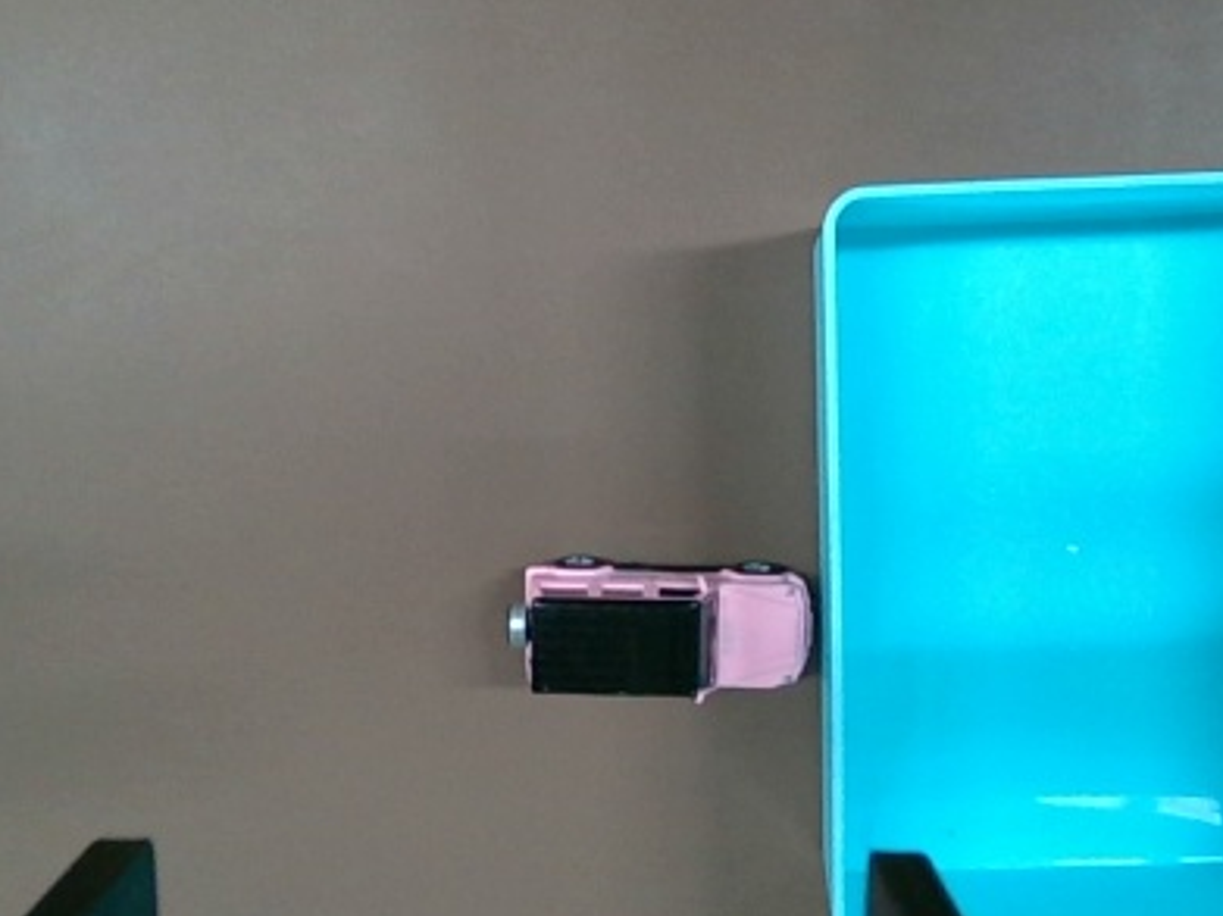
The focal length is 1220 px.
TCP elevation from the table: 38.2cm
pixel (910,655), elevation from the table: 0.0cm
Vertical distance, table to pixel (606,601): 4.6cm
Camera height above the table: 53.6cm
